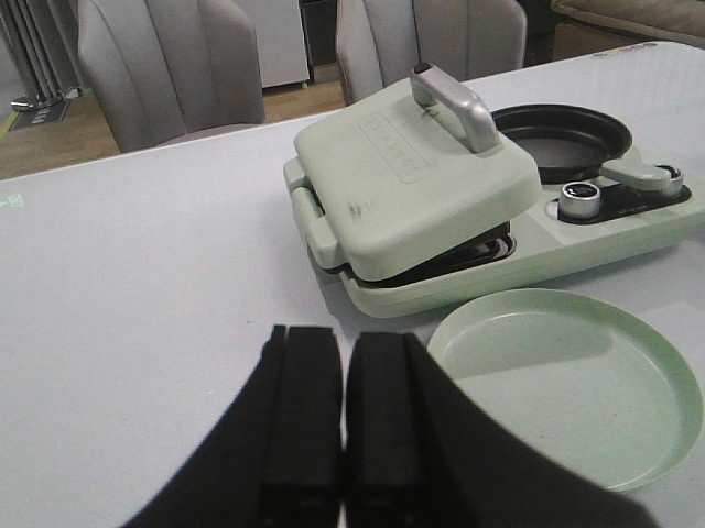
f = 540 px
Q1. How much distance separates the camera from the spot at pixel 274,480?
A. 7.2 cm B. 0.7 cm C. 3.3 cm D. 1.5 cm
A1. A. 7.2 cm

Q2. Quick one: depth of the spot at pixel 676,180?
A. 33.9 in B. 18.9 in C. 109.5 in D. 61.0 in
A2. B. 18.9 in

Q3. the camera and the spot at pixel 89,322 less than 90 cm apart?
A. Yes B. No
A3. A. Yes

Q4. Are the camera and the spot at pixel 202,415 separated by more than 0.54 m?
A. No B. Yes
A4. A. No

